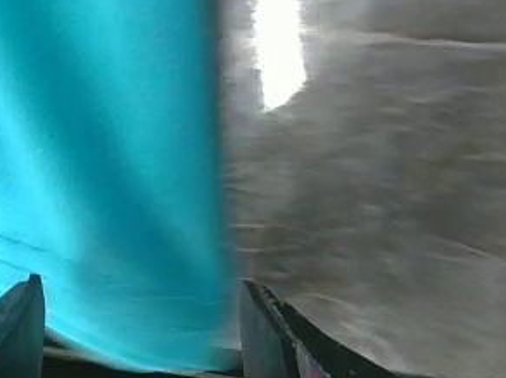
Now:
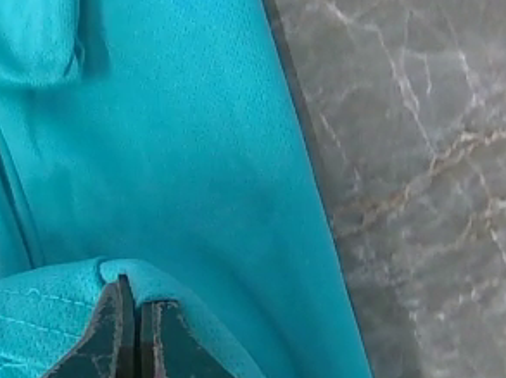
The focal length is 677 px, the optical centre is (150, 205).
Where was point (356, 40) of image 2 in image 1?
out of view
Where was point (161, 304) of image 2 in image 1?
on the gripper
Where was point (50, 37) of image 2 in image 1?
out of view
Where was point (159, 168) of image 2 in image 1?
out of view
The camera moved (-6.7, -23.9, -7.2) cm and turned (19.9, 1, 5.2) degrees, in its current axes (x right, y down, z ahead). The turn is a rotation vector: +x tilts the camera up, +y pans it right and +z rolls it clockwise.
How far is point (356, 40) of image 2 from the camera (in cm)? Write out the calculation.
Same point in image 1: out of view, so can't triangulate
Depth ≈ 19.5 cm
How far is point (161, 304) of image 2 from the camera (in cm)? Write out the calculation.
Same point in image 1: it moves with the camera, so can't triangulate
Depth ≈ 12.8 cm
